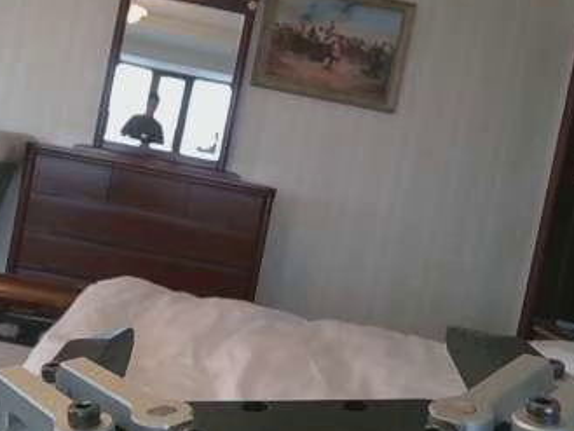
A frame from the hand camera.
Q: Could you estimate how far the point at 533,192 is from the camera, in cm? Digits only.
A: 392.4
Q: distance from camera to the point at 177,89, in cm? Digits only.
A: 356.8
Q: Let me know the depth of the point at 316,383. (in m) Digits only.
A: 1.171
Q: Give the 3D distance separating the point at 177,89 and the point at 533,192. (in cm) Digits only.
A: 205.5
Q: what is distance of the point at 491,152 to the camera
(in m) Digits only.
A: 3.870
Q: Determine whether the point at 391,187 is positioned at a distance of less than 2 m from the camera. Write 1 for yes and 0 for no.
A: 0
